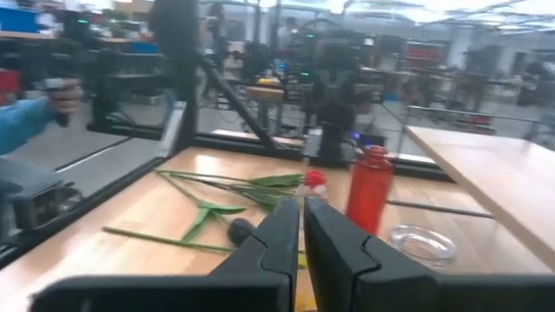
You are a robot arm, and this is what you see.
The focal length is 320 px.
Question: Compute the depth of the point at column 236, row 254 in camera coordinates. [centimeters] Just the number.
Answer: 6.5

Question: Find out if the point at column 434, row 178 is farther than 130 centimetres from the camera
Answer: No

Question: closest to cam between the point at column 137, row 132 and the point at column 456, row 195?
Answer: point at column 456, row 195

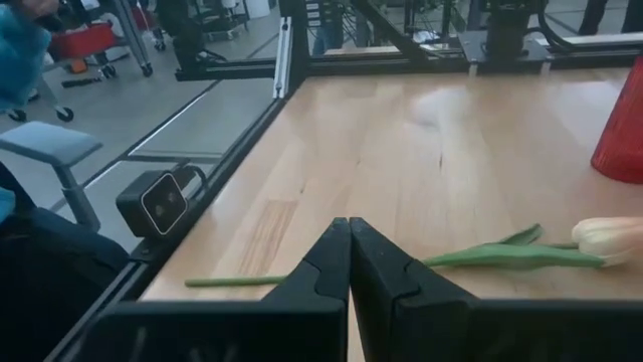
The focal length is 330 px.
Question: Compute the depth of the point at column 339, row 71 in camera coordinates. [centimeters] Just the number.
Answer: 60.6

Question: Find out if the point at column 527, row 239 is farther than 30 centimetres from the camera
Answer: No

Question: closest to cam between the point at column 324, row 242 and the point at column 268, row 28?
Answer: point at column 324, row 242

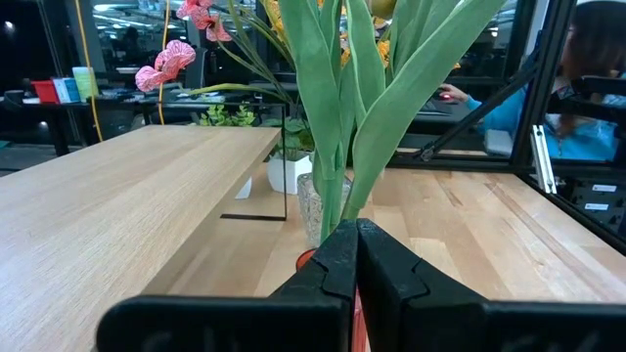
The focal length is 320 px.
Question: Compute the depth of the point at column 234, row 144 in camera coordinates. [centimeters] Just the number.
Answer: 37.2

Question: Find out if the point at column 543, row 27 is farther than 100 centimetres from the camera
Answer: No

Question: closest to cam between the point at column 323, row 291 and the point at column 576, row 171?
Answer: point at column 323, row 291

